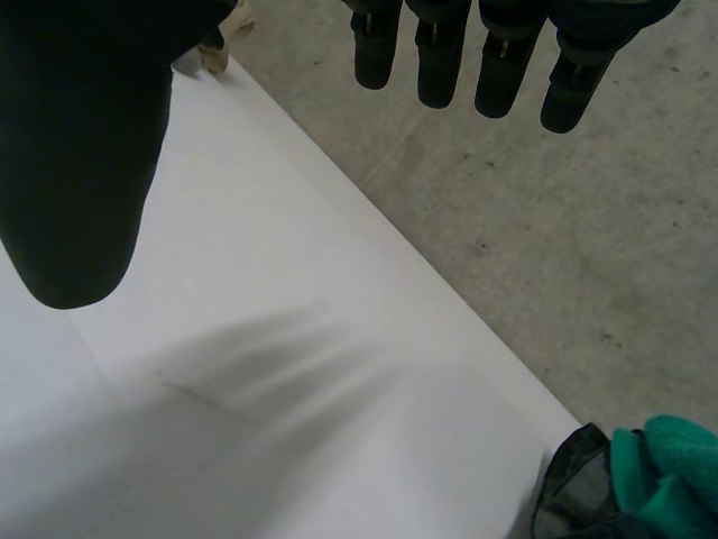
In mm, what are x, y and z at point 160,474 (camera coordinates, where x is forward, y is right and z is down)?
(177, -78, 84)

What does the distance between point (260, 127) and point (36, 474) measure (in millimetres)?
528

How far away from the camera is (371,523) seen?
0.229 metres

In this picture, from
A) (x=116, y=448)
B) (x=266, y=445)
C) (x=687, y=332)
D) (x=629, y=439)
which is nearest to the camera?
(x=116, y=448)

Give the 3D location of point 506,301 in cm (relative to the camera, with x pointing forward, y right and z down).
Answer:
(64.0, 21.9, 5.2)

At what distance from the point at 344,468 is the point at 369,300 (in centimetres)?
20.0

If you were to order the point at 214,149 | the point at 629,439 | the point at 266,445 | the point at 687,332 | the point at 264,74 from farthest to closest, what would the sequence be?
the point at 264,74 > the point at 687,332 > the point at 214,149 > the point at 629,439 > the point at 266,445

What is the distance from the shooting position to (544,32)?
0.590 metres

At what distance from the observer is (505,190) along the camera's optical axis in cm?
63.1

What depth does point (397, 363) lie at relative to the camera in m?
0.373

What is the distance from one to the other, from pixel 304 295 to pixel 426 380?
0.131m

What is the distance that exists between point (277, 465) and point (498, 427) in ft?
0.880

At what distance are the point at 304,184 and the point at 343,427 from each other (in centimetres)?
35.0

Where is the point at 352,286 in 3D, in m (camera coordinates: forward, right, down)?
(0.424, -0.002, 0.020)

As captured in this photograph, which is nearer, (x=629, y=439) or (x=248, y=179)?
(x=629, y=439)

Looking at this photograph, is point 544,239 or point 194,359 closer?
point 194,359

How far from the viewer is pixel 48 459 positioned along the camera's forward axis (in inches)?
6.08

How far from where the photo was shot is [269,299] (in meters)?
0.316

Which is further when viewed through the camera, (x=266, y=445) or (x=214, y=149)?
(x=214, y=149)

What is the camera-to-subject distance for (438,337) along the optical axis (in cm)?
47.8

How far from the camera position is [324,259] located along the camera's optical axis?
426 millimetres

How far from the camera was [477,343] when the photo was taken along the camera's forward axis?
0.558 meters

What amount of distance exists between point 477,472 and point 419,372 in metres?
0.091
